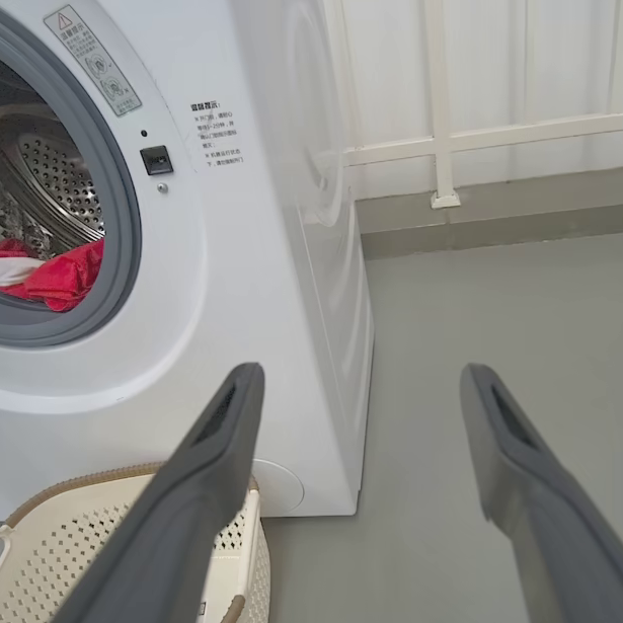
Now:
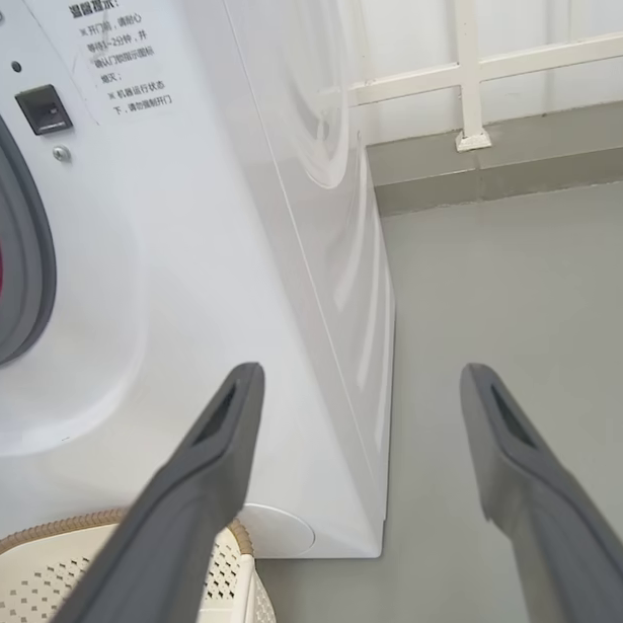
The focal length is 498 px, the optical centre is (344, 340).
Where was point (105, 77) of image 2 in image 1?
[205, 145]
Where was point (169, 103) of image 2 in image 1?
[241, 162]
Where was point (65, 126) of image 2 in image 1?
[169, 171]
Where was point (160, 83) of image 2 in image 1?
[238, 150]
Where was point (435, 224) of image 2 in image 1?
[411, 267]
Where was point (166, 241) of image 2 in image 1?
[225, 247]
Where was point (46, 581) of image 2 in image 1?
[80, 528]
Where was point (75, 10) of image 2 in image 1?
[194, 107]
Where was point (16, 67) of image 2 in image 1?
[144, 133]
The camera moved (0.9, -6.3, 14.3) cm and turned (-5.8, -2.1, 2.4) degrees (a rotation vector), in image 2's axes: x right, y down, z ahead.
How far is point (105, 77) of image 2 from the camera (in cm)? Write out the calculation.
In image 1: (205, 145)
Lens distortion: small
Corrected for the turn = (205, 145) rotated by (5.8, 2.1, -2.4) degrees = (209, 93)
Shift in x = 209 - 105 = 104 px
Pixels from centre = 209 - 344 = -135 px
Depth = (focal length * move right - pixels from centre * move ahead) / shift = (498 * 0.9 - (-135) * 14.3) / 104 = (448.2 - (-1930.5)) / 104 = 2378.7 / 104 = 22.9 cm
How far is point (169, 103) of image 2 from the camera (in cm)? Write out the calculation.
In image 1: (241, 162)
Lens distortion: small
Corrected for the turn = (241, 162) rotated by (5.8, 2.1, -2.4) degrees = (247, 109)
Shift in x = 247 - 169 = 78 px
Pixels from centre = 247 - 344 = -97 px
Depth = (focal length * move right - pixels from centre * move ahead) / shift = (498 * 0.9 - (-97) * 14.3) / 78 = (448.2 - (-1387.1)) / 78 = 1835.3 / 78 = 23.5 cm
